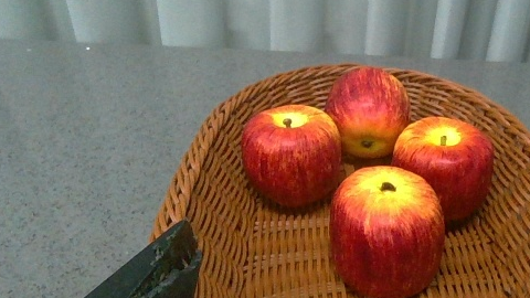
**Is the brown wicker basket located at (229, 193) left or right of the gripper, and by how much?
a) left by 8 centimetres
b) right by 8 centimetres**
a

**Is the brown wicker basket beyond where the jaws end up after a 20 centimetres advance along their pointing direction?
a) Yes
b) No**
b

